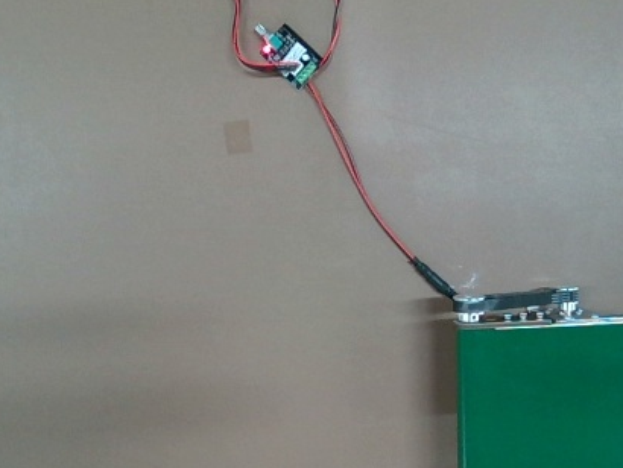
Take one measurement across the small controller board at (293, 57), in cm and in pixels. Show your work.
Real span ≈ 6.5 cm
Opposite edges: (261, 25), (312, 75)
Apparent span = √((312 - 261)² + (75 - 25)²) = 71 px
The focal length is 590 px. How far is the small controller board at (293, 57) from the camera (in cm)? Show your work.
Depth = focal length · real span / apparent span = 590 · 6.5 / 71 = 54.0 cm
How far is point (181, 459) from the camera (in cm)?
58.2
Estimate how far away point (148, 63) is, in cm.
53.4
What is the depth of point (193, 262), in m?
0.558
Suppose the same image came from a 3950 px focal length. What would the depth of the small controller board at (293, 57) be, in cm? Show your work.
Depth = focal length · real span / apparent span = 3950 · 6.5 / 71 = 361.6 cm
